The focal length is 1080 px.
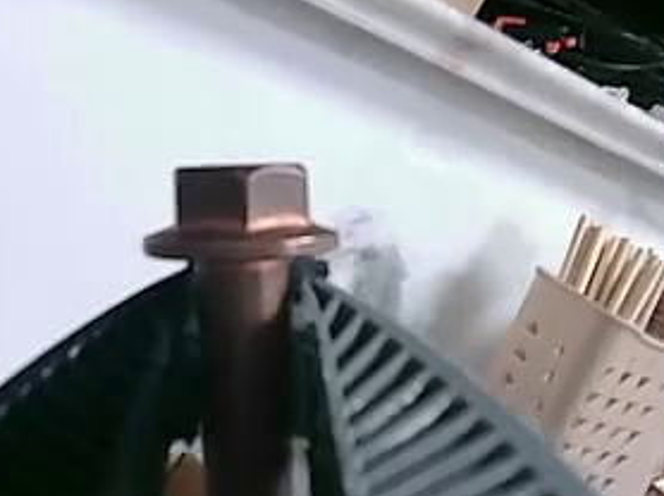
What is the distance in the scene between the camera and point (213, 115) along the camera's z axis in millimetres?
580

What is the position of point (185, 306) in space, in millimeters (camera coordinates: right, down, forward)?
(-17, 7, 123)

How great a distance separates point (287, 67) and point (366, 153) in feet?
0.276

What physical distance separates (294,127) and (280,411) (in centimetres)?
49.6

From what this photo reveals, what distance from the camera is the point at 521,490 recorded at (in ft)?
0.300

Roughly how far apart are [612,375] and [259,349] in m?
0.559

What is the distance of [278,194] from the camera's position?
0.121 metres

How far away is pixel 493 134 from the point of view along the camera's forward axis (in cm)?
69.8

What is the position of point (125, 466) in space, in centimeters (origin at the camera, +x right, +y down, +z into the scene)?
(-1.8, 1.9, 9.7)

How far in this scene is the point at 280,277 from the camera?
12.1 centimetres

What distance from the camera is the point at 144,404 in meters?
0.106

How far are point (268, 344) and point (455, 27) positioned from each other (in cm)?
50.5

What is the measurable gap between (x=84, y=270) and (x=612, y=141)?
0.371 metres

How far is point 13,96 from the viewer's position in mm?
514

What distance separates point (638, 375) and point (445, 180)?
163 mm

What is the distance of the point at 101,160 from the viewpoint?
555 mm

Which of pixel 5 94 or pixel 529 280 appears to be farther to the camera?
pixel 529 280

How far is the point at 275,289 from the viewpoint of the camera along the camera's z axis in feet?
0.399

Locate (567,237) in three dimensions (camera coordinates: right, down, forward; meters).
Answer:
(0.166, -0.008, 0.774)

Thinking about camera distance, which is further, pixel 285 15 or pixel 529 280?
pixel 529 280
